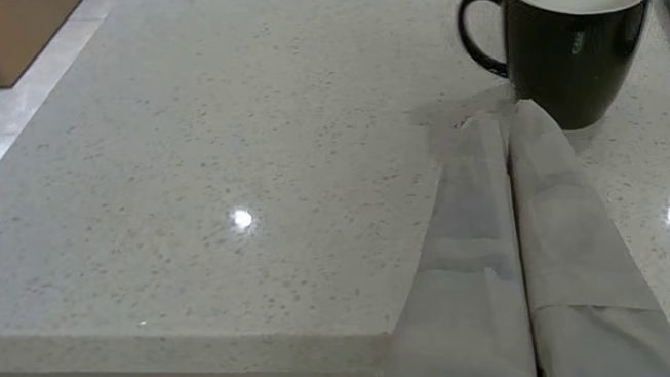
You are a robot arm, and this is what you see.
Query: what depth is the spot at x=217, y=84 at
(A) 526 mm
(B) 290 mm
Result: A
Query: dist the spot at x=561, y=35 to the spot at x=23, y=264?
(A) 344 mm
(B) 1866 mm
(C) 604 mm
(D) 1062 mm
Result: A
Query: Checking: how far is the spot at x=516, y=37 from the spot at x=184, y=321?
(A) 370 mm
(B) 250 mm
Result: B
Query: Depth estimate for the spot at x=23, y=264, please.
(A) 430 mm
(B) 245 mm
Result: A
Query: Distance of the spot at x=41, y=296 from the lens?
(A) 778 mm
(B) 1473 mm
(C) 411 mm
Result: C
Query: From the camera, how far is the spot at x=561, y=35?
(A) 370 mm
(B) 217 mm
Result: A
